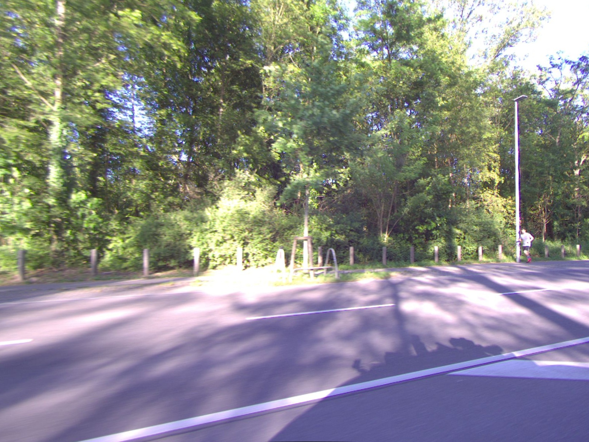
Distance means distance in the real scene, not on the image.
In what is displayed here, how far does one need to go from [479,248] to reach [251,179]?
13085 mm

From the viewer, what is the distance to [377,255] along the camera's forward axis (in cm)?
1715

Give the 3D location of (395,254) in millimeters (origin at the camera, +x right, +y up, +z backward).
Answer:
(4951, -1563, -17449)

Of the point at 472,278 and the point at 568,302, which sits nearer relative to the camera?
the point at 568,302

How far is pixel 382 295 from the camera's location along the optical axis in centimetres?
798

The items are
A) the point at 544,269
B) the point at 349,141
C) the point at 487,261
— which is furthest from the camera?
the point at 487,261

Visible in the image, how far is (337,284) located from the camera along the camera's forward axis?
9224 mm

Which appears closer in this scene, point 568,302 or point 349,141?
point 568,302

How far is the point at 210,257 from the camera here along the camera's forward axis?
14.2 metres

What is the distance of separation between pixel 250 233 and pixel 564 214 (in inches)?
1246

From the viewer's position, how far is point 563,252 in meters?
22.6

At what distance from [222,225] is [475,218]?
14.2 meters

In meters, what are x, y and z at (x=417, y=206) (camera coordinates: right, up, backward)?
(6.48, 0.73, -18.75)

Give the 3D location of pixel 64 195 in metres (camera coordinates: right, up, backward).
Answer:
(-8.05, 0.88, -13.20)

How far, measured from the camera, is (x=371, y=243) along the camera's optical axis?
17.2m

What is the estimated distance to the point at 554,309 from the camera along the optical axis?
667 centimetres

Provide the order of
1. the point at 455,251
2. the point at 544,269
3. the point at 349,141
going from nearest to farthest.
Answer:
the point at 349,141 → the point at 544,269 → the point at 455,251

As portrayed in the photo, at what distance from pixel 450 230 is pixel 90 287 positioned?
16.1m

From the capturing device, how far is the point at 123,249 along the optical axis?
13.4 m

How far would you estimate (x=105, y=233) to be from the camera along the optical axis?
1377 centimetres

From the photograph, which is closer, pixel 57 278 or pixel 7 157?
pixel 57 278

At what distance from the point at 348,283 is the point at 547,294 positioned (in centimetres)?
467

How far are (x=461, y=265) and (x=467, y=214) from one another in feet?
19.8
